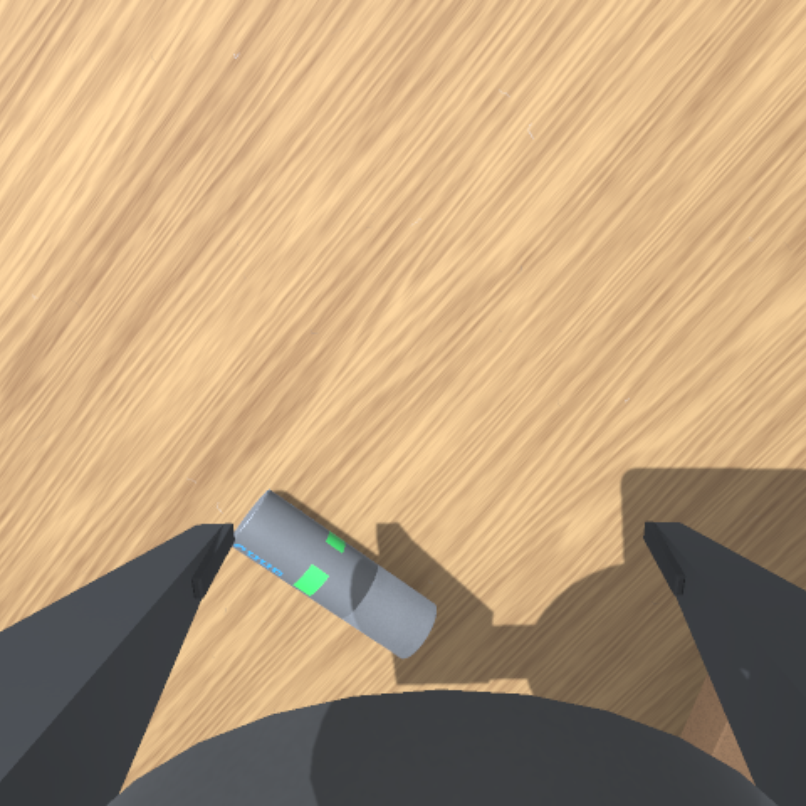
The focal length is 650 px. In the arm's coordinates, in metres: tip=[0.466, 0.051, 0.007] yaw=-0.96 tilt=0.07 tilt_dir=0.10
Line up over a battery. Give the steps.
Battery: pixel (334, 575)
Going straight down, the gripper lands at: (432, 423)
Error right in the picture: about -0.032 m
Error up in the picture: about -0.044 m
Picture right, in the arm's axes = (cos(yaw), sin(yaw)) = (cos(-0.96), sin(-0.96)) = (0.574, -0.819)
Picture up, in the arm's axes = (-sin(yaw), cos(yaw)) = (0.819, 0.574)
Move = error right * picture right + error up * picture up = -0.032 * (0.574, -0.819) + (-0.044) * (0.819, 0.574) = (-0.054, 0.001) m
New position = tip + move = (0.466, 0.051) + (-0.054, 0.001) = (0.412, 0.052) m
Distance to move = sqrt((-0.054)^2 + 0.001^2) = 0.054 m
Lined up already (within 0.02 m)? 0.054 >= 0.02, so no
